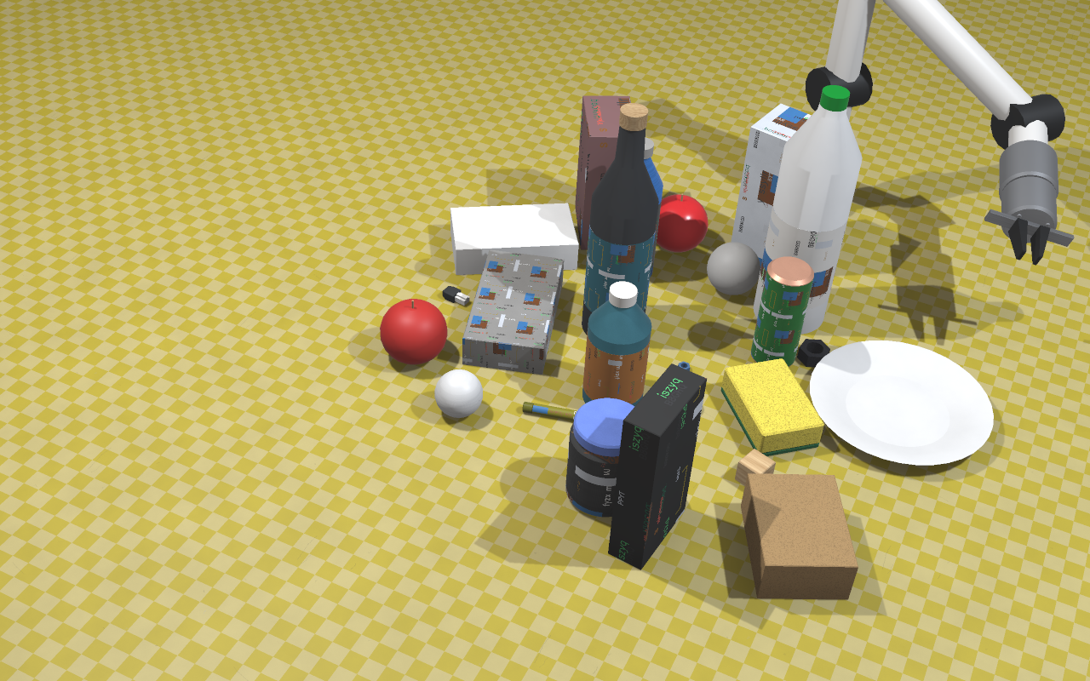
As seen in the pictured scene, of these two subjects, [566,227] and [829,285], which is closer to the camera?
[829,285]

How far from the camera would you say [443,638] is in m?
1.19

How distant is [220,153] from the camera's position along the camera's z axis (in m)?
1.80

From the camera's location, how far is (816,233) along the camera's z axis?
4.761 feet

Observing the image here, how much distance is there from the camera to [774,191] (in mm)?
1562

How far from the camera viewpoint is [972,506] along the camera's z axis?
1.35 m

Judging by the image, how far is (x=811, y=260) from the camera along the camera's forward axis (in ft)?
4.84

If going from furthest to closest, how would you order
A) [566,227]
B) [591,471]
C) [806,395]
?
[566,227]
[806,395]
[591,471]

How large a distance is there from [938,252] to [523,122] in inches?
24.94

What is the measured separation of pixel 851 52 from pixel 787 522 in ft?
2.15

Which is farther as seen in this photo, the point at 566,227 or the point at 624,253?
the point at 566,227

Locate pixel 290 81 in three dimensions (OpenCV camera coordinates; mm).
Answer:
(-395, -403, 1965)

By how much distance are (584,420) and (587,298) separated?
26.6 cm

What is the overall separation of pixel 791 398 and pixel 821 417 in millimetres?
39

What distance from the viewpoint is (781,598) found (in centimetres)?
124.1

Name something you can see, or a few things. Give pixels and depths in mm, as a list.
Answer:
- box (655, 465): 1163 mm
- ball (458, 393): 1379 mm

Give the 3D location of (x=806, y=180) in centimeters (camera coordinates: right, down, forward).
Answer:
(29.1, -17.9, 141.1)

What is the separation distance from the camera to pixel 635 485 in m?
1.19
